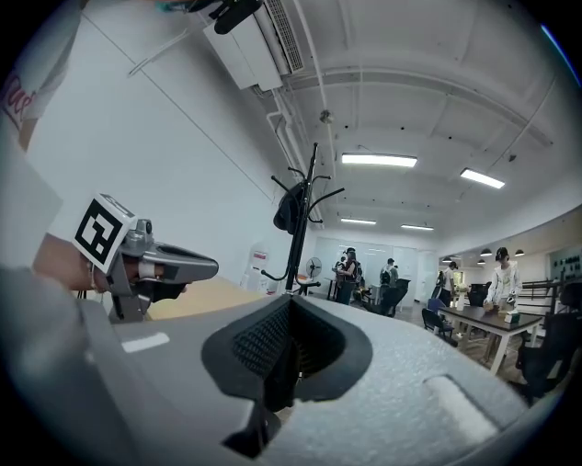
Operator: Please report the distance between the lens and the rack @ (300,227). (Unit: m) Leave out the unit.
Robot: 0.66
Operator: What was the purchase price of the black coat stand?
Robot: The photograph cannot indicate this.
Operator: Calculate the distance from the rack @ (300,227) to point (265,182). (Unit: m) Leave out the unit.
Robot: 1.88
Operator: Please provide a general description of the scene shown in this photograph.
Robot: The photograph shows a spacious indoor room with white walls and a white ceiling, viewed through a wide-angle lens. A black coat stand rises near the centre, and a gripper-like device bearing a black-and-white square marker appears on the left. Several people, tables and chairs are visible in the background on the right.
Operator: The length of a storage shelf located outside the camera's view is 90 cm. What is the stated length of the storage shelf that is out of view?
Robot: The stated length of the storage shelf is 90 cm.
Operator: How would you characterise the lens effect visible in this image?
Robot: The image has a strong fisheye distortion with dark, rounded corners.
